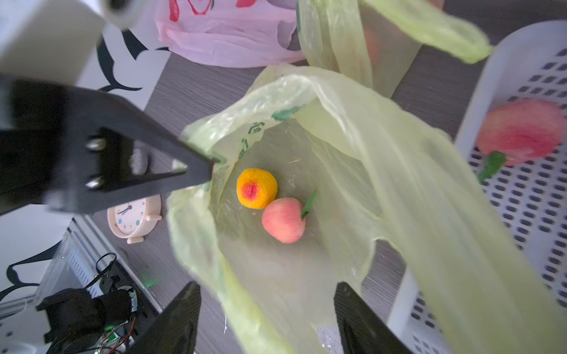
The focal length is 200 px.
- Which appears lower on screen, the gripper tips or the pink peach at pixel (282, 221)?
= the gripper tips
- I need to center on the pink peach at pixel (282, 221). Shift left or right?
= right
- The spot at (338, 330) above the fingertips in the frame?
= no
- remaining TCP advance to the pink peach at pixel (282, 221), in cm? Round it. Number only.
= 17
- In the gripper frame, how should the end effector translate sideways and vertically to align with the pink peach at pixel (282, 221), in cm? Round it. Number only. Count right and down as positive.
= [1, 9]
